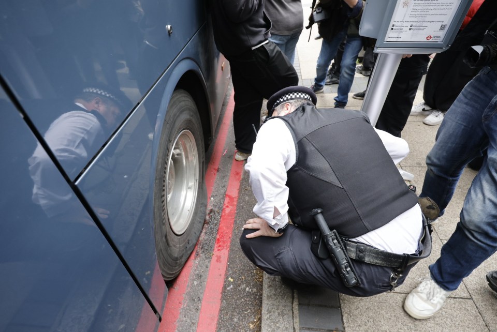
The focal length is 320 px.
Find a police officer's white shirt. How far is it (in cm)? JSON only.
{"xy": [277, 191], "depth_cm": 115.4}
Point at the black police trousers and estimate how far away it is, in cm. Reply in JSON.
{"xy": [309, 265], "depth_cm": 125.2}
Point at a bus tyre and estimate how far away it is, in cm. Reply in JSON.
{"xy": [178, 184], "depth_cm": 165.7}
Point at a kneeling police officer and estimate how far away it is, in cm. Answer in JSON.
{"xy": [334, 195], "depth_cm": 113.2}
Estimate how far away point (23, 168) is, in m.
0.68
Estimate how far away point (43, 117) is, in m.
0.71
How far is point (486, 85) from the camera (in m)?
1.23
